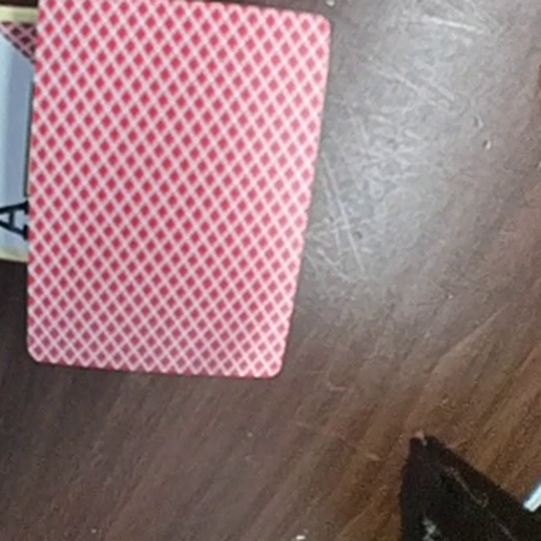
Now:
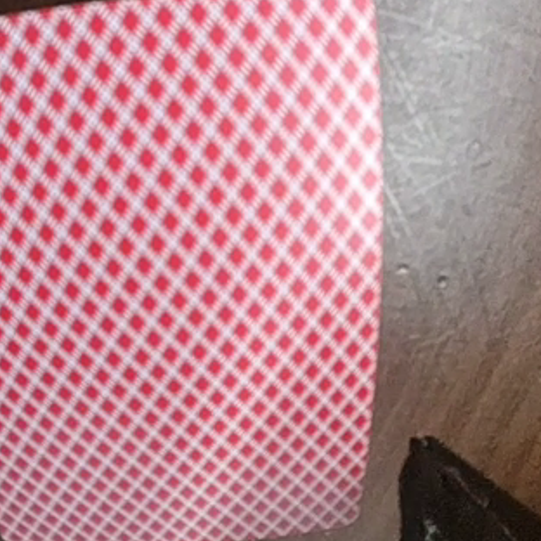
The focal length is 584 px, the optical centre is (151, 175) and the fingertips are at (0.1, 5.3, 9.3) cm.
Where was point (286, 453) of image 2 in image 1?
[235, 322]
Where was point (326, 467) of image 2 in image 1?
[259, 340]
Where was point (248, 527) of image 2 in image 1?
[203, 363]
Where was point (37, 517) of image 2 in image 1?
[62, 334]
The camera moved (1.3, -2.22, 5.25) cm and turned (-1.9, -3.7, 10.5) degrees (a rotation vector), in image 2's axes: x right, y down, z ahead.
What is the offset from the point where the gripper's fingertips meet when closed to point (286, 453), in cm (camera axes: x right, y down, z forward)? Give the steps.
Same point in image 1: (235, 322)
Lens distortion: too large to triangulate
Depth by eye ~ 8.1 cm
Right of the camera ~ 2.1 cm
Down from the camera ~ 4.3 cm
From the fingertips = (right, down, depth) - fingertips = (2.1, 4.3, 8.1) - (0.1, 5.3, 9.3) = (2.0, -1.0, -1.2) cm
Between the fingers? maybe
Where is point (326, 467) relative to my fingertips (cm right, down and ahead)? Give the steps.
Same point in image 1: (259, 340)
Lens distortion: too large to triangulate
Depth by eye ~ 8.2 cm
Right of the camera ~ 2.8 cm
Down from the camera ~ 4.6 cm
From the fingertips = (right, down, depth) - fingertips = (2.8, 4.6, 8.2) - (0.1, 5.3, 9.3) = (2.7, -0.7, -1.1) cm
Between the fingers? maybe
